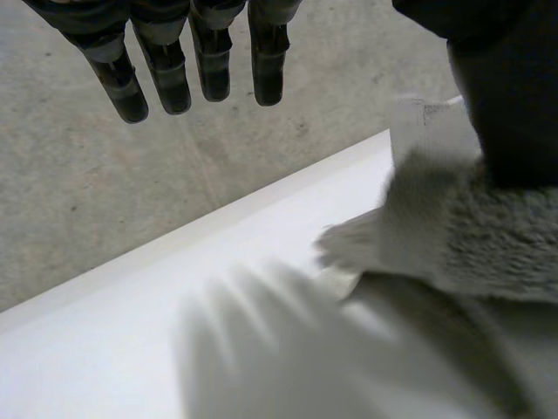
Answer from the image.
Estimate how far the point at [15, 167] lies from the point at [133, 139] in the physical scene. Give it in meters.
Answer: 0.170 meters.
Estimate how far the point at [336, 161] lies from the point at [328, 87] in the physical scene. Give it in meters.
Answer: 0.169 meters.
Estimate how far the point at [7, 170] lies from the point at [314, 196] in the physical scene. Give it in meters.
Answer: 0.448 meters.
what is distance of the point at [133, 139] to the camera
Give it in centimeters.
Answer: 55.5 centimeters.
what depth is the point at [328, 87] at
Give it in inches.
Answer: 26.7 inches.
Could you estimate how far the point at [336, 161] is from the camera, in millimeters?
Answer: 612 millimeters.
